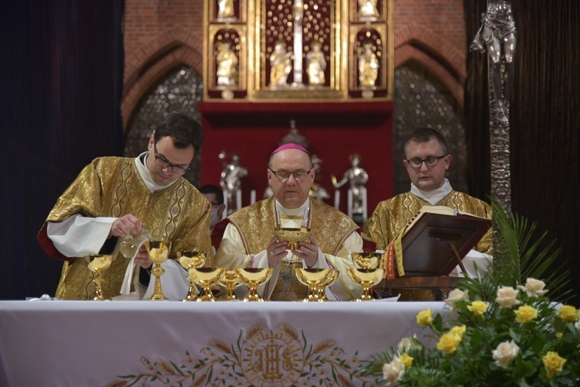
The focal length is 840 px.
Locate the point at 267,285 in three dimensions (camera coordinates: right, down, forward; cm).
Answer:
(-10, 42, 384)

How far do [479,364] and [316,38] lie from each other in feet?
21.9

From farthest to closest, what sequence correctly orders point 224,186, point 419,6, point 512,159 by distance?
point 419,6 > point 224,186 > point 512,159

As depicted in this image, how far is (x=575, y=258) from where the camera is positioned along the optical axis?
271 inches

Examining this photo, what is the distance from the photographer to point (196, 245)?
398cm

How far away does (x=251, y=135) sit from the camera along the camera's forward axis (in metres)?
9.46

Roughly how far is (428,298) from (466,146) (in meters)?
5.87

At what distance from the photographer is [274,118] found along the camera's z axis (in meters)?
9.45

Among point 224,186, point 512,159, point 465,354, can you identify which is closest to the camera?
point 465,354

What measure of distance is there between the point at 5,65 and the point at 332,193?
4.87m

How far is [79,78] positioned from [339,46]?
2.82 meters

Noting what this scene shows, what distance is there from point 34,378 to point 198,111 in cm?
801

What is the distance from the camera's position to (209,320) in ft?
9.34

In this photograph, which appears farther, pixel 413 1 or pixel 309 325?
pixel 413 1

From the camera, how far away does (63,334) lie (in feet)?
9.41

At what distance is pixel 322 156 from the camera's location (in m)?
9.48

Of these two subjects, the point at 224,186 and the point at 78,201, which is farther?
the point at 224,186

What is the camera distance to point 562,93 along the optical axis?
7020 mm

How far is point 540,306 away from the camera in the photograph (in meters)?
2.68

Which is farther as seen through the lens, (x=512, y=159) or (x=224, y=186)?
(x=224, y=186)

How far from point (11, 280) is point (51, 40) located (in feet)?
6.28

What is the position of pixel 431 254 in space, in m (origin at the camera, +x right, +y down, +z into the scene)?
(0.60, 0.26, 3.54)

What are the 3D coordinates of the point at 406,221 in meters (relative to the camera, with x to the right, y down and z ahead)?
(0.62, 0.15, 4.44)
